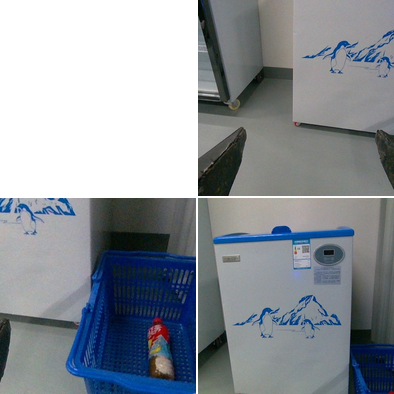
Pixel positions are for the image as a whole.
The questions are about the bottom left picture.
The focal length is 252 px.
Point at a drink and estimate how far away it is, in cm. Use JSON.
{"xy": [160, 353], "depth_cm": 65.5}
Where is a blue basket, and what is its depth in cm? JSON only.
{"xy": [88, 326], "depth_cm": 52.8}
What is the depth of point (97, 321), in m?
0.62
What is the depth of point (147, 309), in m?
0.82
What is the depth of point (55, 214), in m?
0.60
